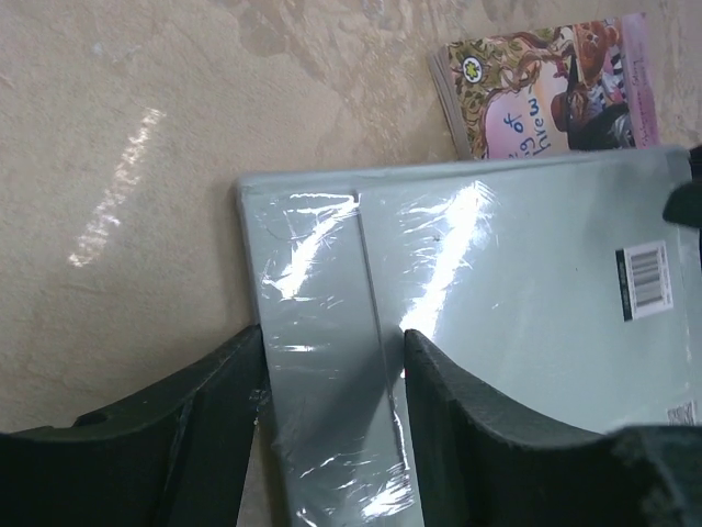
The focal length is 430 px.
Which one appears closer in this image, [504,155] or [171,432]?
[171,432]

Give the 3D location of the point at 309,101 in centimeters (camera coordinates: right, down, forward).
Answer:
(-1.9, -6.6, 17.0)

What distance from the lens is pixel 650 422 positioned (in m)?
0.20

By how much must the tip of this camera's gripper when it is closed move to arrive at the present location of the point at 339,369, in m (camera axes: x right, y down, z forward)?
(0.002, 0.010, -0.003)

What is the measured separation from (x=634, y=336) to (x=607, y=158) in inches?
3.16

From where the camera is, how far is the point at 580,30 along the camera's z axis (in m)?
0.25

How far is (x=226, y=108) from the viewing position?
0.15 meters

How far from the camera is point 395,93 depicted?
0.631 ft

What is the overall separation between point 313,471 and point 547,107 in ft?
0.72

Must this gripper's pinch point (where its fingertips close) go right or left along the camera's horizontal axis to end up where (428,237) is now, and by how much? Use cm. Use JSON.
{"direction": "right", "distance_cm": 3.4}

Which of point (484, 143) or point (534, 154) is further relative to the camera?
point (534, 154)

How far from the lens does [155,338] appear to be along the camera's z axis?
13.6 centimetres

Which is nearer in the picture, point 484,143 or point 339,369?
point 339,369

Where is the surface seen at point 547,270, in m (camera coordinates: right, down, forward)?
(0.078, 0.001, 0.174)

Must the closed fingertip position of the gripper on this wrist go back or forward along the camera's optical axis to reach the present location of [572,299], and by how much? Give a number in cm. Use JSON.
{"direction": "forward", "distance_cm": 3.0}

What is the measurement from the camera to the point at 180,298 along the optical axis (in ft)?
0.46

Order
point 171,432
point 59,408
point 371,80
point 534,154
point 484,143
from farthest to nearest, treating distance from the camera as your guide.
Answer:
point 534,154 > point 484,143 > point 371,80 > point 59,408 > point 171,432

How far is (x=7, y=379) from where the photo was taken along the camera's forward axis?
116 millimetres

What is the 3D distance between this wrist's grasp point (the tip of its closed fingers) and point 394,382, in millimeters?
27

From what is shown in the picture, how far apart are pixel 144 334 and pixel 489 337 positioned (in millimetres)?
122

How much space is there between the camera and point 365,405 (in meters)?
0.15

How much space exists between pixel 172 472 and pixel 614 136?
0.31 meters

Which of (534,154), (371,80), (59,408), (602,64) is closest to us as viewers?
(59,408)

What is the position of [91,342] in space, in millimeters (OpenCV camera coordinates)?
(-80, 22, 127)

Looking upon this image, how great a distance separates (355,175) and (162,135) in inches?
2.60

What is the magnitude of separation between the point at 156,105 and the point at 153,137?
11mm

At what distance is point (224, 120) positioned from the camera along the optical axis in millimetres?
152
